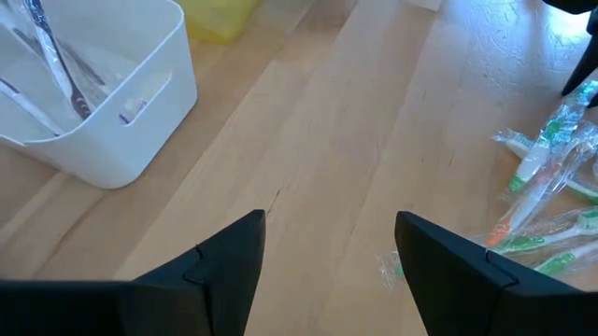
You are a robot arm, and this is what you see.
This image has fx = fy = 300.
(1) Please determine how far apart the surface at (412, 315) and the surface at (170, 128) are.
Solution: 0.238 meters
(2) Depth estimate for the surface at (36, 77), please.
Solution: 0.234 meters
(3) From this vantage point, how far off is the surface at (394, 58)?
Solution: 0.329 meters
